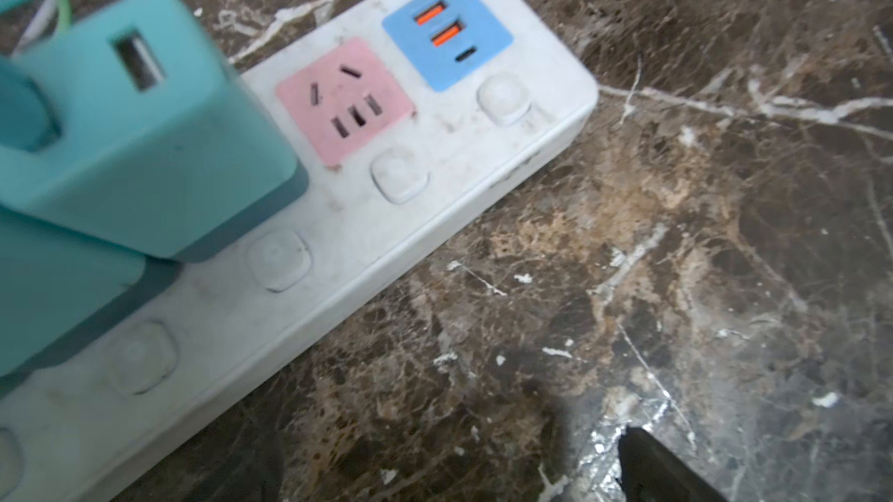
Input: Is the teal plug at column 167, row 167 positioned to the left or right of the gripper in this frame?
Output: Left.
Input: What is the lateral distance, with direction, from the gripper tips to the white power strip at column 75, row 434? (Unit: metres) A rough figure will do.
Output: Left by 0.10 metres.
